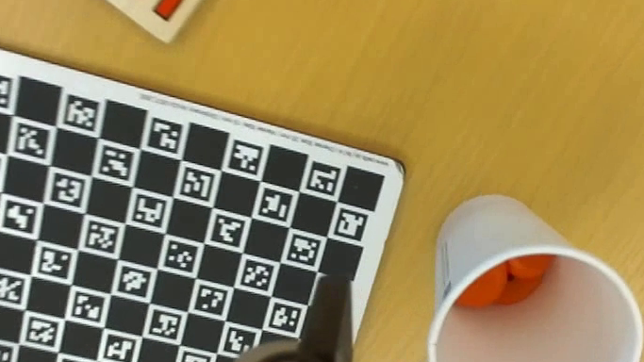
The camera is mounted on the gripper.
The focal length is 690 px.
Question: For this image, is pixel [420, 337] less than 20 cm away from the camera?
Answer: no

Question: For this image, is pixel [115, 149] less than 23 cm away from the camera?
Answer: no

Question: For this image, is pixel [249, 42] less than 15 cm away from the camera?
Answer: no

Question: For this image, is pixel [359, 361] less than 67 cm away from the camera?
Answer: yes

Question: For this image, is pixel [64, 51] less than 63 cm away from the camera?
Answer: yes

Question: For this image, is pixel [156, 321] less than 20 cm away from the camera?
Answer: no

